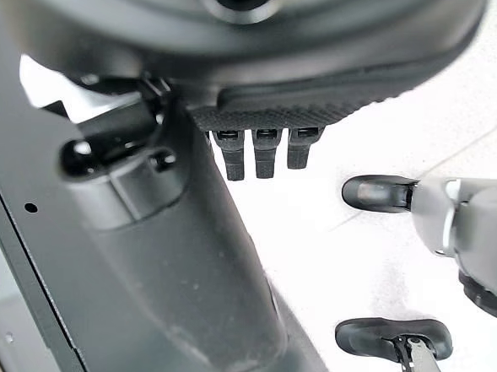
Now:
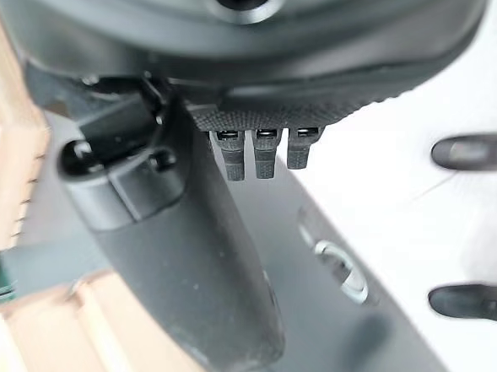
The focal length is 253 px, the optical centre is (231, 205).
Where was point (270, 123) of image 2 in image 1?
on the gripper
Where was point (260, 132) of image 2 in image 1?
on the gripper
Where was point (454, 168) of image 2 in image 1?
[362, 210]
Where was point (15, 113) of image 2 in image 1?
out of view
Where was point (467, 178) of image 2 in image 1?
[372, 221]
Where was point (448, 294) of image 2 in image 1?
[354, 331]
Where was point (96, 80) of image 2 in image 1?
on the gripper
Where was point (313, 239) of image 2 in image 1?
hidden
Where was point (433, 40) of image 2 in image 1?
on the gripper
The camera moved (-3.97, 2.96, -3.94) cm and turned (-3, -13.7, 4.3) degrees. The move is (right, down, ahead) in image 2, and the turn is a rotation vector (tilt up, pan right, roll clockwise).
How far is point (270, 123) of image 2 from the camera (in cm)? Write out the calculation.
Same point in image 1: it moves with the camera, so can't triangulate
Depth ≈ 8.0 cm
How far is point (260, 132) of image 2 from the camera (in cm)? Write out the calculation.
Same point in image 1: it moves with the camera, so can't triangulate
Depth ≈ 12.7 cm
